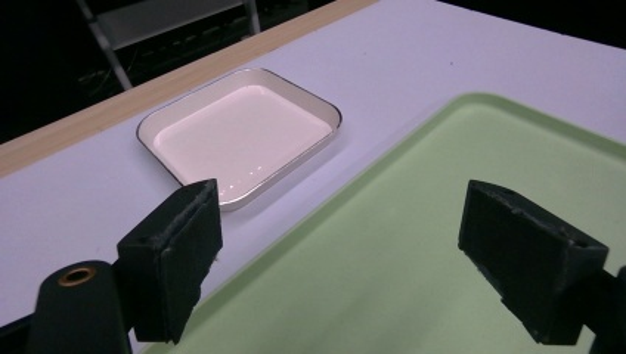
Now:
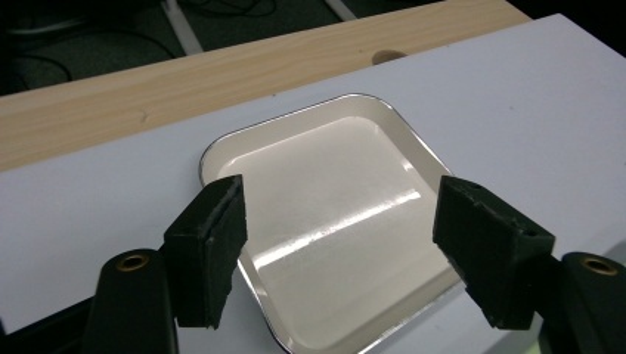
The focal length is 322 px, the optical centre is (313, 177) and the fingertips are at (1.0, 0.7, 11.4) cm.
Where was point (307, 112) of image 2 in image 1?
[210, 88]
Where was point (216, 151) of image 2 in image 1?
[147, 125]
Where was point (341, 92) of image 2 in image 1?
[234, 70]
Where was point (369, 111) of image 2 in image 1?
[257, 79]
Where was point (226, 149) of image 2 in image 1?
[155, 125]
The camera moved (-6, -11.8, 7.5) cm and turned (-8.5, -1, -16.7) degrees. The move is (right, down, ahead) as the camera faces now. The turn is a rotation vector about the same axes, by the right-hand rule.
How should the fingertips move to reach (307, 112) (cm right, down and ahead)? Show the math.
In image 1: (210, 88)
Lens distortion: small
With the camera's turn undone = (210, 88) rotated by (8.5, 1, 16.7) degrees = (249, 8)
Parallax in y = 8 - 112 = -104 px
Pixels from centre = 8 - 177 = -169 px
Depth = (focal length · move down - pixels from centre · move ahead) / parallax = (322 · (-11.8) - (-169) · 7.5) / (-104) = (-3799.6 - (-1267.5)) / (-104) = -2532.1 / (-104) = 24.3 cm
Right of the camera = (x - centre x) · depth / focal length = (307 - 313) · 24.3 / 322 = -0.5 cm
Down from the camera = (y - centre y) · depth / focal length = (112 - 177) · 24.3 / 322 = -4.9 cm
Offset = (right, down, depth) - fingertips = (-0.5, -4.9, 24.3) - (1.0, 0.7, 11.4) = (-1.5, -5.6, 12.9) cm
Between the fingers? no
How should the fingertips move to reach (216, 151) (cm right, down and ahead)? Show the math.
In image 1: (147, 125)
Lens distortion: small
With the camera's turn undone = (147, 125) rotated by (8.5, 1, 16.7) degrees = (176, 28)
Parallax in y = 28 - 151 = -123 px
Pixels from centre = 28 - 177 = -149 px
Depth = (focal length · move down - pixels from centre · move ahead) / parallax = (322 · (-11.8) - (-149) · 7.5) / (-123) = (-3799.6 - (-1117.5)) / (-123) = -2682.1 / (-123) = 21.8 cm
Right of the camera = (x - centre x) · depth / focal length = (216 - 313) · 21.8 / 322 = -6.6 cm
Down from the camera = (y - centre y) · depth / focal length = (151 - 177) · 21.8 / 322 = -1.8 cm
Offset = (right, down, depth) - fingertips = (-6.6, -1.8, 21.8) - (1.0, 0.7, 11.4) = (-7.6, -2.5, 10.4) cm
Between the fingers? no
